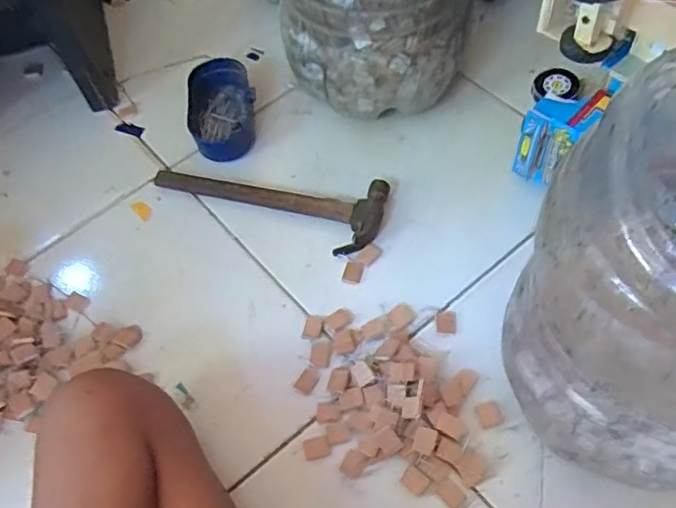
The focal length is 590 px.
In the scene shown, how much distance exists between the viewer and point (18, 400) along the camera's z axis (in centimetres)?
61.1

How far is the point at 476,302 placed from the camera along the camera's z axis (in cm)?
65.2

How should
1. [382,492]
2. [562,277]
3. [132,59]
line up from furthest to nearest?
1. [132,59]
2. [382,492]
3. [562,277]

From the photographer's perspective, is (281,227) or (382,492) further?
(281,227)

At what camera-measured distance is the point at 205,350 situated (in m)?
0.65

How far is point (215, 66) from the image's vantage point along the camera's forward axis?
0.83 m

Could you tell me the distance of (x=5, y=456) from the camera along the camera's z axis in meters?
0.60

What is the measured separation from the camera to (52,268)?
2.325 ft

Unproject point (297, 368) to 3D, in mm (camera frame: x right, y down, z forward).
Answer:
(-43, 122, 613)

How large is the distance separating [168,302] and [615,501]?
51.5cm

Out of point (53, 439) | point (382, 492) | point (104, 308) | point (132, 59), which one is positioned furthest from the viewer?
point (132, 59)

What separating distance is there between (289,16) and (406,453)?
50.6 centimetres

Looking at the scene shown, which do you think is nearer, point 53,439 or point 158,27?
point 53,439

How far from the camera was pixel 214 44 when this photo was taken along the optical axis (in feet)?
3.16

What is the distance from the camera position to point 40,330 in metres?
0.66

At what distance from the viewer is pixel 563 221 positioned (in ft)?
1.22

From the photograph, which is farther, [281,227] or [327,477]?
[281,227]

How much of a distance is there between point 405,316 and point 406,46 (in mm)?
302

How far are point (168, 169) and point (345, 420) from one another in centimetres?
41.3

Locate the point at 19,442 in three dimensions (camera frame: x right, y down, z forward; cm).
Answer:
(-33.0, 19.7, 60.4)

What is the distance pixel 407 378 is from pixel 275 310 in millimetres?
172

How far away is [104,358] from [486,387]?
413 mm

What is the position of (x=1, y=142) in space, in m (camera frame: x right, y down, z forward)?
(-0.471, -0.153, 0.852)
